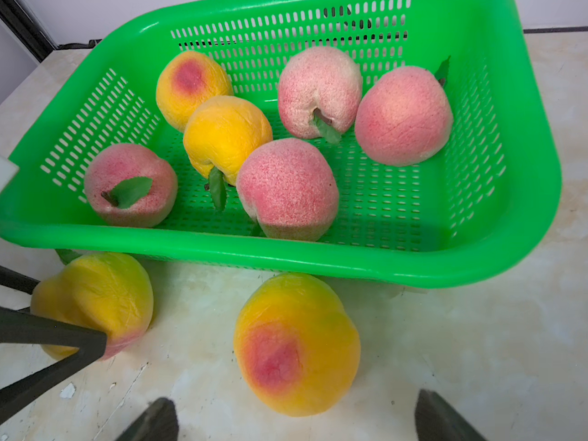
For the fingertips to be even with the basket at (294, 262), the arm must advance 7.1 centimeters.
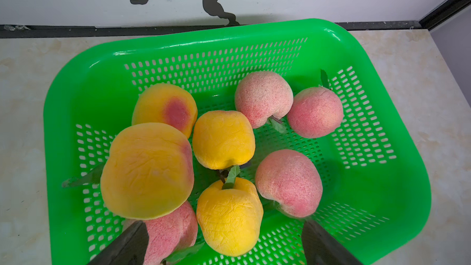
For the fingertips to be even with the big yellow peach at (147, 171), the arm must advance 3.6 centimeters.
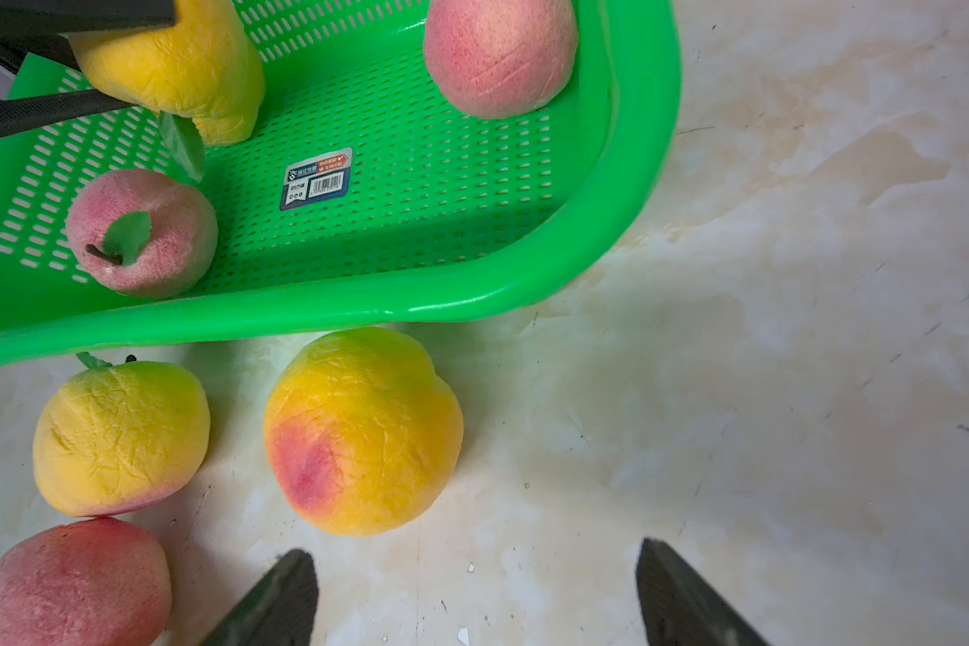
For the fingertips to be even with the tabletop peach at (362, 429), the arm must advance 5.8 centimeters.
